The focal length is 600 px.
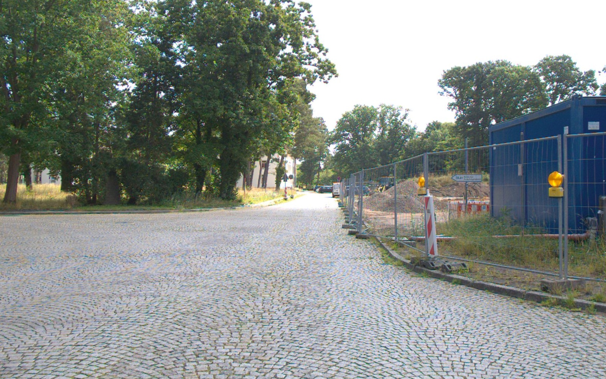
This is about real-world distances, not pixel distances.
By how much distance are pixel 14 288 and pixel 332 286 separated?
5.02m

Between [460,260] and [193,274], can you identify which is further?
[460,260]

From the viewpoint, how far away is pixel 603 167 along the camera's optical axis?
11760 millimetres

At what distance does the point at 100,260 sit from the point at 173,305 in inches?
237

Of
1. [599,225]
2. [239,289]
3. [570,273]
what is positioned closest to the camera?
[239,289]

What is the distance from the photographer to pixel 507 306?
25.9ft

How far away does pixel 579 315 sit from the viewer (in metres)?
7.34

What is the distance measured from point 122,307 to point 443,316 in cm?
399

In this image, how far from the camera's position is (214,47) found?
138 feet

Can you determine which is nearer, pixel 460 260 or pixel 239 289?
pixel 239 289

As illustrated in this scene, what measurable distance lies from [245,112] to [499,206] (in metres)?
26.7

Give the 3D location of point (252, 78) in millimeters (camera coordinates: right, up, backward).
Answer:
(-3929, 8240, -46989)

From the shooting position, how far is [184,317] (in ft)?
23.0

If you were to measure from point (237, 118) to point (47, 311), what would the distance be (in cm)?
3365

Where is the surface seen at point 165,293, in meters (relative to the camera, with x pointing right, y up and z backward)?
(-2.00, -1.44, -8.83)

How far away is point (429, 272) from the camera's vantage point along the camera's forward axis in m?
10.6

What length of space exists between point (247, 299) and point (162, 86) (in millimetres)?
37659

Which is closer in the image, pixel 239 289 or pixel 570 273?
pixel 239 289

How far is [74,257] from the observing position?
532 inches

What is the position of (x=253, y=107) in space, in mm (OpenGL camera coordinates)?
(-3418, 5428, -41725)

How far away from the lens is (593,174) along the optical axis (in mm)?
11795

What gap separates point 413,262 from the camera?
11842mm

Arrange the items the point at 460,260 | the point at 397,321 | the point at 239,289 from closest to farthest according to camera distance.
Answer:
1. the point at 397,321
2. the point at 239,289
3. the point at 460,260
